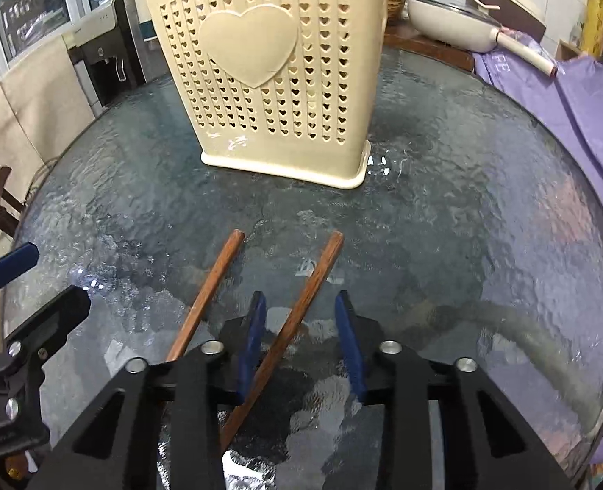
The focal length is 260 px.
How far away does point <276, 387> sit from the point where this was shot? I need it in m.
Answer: Approximately 0.11 meters.
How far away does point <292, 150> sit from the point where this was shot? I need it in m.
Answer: Approximately 0.16 meters.
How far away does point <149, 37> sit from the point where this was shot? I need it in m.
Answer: Approximately 0.49 meters.
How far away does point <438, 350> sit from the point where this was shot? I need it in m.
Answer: Approximately 0.11 meters.
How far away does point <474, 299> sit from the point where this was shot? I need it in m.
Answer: Approximately 0.13 meters.
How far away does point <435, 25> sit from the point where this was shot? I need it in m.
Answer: Approximately 0.41 meters.
